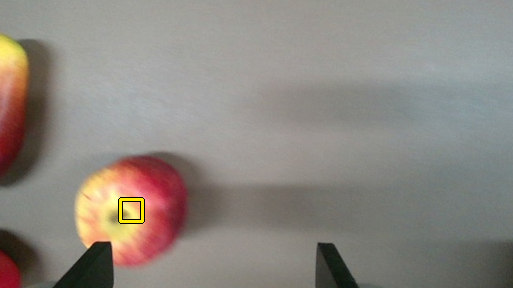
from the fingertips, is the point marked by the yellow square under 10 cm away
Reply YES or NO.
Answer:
YES
